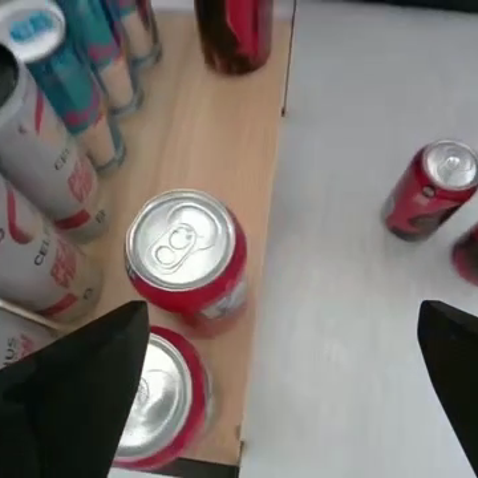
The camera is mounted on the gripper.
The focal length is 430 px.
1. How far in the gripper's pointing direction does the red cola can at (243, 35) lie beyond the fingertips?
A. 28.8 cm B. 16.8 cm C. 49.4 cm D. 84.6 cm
A. 28.8 cm
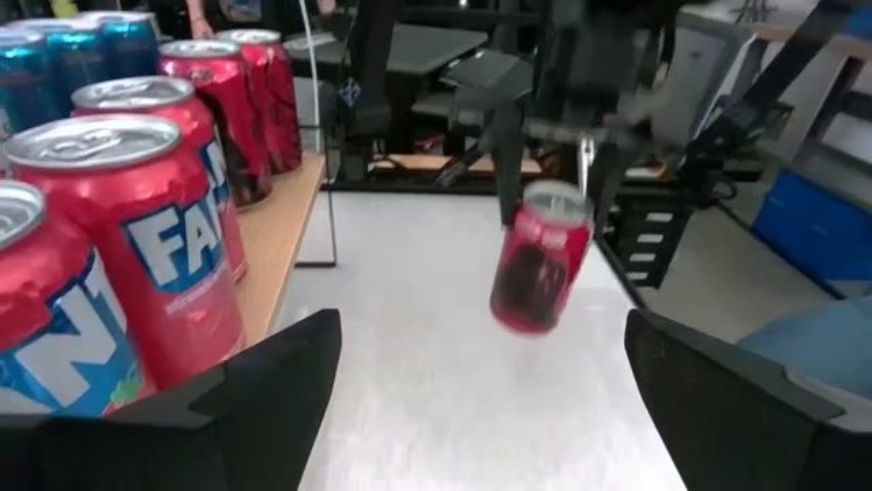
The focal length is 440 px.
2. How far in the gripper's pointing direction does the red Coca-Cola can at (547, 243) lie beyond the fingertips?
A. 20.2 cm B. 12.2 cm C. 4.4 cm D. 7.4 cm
A. 20.2 cm
